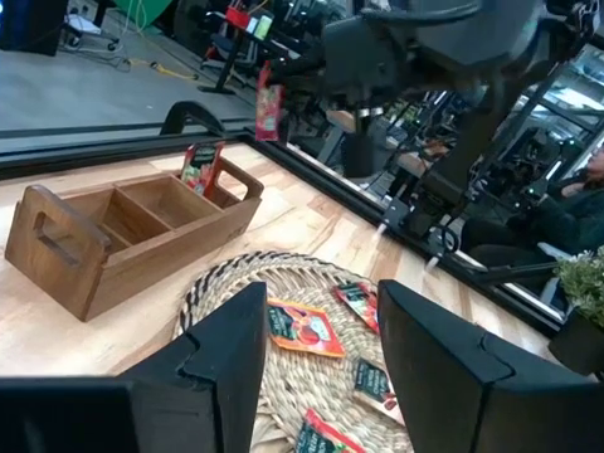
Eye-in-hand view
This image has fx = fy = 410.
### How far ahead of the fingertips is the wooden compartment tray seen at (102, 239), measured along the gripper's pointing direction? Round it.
Approximately 14 cm.

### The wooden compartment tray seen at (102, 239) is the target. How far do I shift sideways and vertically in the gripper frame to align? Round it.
13 cm left, 4 cm down.

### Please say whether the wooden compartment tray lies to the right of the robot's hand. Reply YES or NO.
NO.

